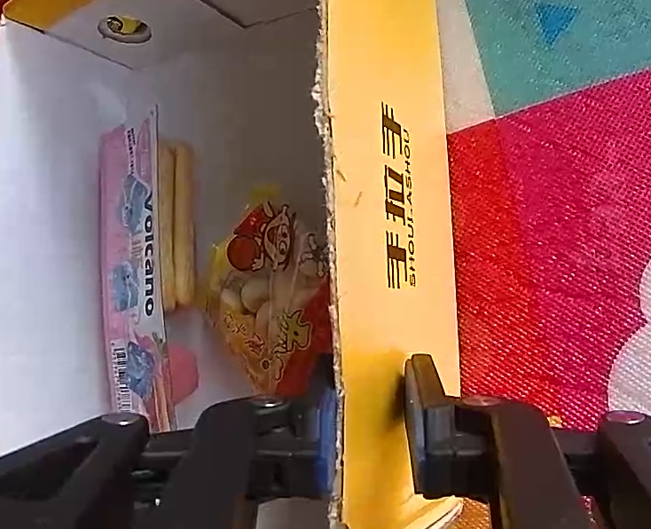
The estimated depth of the spot at (39, 94) from the camera is 8.0 in.
The camera depth at the spot at (305, 478) is 3.7 in.
The photo places the spot at (582, 362) at a depth of 7.5 in.
Looking through the camera, the spot at (243, 493) is about 2.8 in away.
The range from the camera to the spot at (558, 203) is 7.8 in.
Between the spot at (243, 493) and the spot at (39, 94), the distance is 7.0 in.
